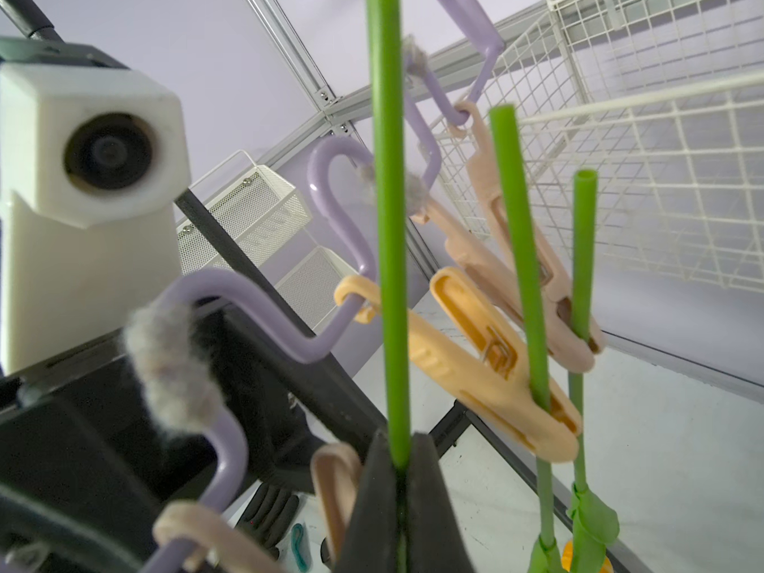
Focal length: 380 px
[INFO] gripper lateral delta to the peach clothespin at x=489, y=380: Right by 2.3 cm.
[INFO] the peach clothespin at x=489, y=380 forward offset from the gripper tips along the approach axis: 1.0 cm.
